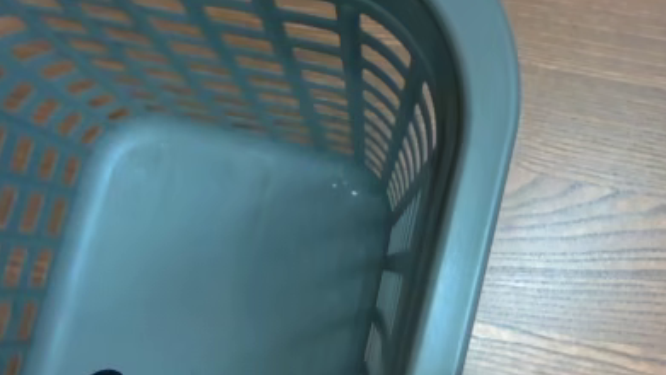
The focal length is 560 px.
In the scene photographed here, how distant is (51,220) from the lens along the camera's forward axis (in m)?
0.42

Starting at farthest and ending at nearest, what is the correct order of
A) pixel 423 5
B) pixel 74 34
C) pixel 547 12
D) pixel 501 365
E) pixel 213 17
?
pixel 547 12 > pixel 501 365 > pixel 74 34 > pixel 213 17 > pixel 423 5

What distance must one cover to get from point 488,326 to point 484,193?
295 mm

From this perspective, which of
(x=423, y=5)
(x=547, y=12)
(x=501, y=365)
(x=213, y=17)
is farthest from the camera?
(x=547, y=12)

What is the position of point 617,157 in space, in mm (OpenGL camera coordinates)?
(227, 24, -416)

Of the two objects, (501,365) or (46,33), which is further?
(501,365)

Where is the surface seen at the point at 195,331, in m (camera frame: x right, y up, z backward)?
(-0.099, -0.106, -0.421)

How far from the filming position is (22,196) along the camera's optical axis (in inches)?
15.34

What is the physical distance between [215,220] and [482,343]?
0.731 ft

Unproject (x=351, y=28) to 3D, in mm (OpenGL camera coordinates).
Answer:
(8, 58, -207)

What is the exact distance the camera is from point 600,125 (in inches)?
16.61

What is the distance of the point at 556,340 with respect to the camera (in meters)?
0.40

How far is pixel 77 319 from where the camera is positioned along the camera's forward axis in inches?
17.13

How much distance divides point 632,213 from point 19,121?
43.2 centimetres

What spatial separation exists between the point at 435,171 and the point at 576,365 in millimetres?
315

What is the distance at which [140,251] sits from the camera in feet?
1.43

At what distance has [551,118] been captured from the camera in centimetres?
42.9

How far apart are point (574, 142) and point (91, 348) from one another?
1.315ft

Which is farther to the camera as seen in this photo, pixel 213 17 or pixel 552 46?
pixel 552 46

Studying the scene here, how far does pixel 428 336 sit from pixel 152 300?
331 mm

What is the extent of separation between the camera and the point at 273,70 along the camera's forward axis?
0.29 metres

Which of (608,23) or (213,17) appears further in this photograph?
(608,23)

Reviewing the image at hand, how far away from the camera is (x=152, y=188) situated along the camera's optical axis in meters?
0.44
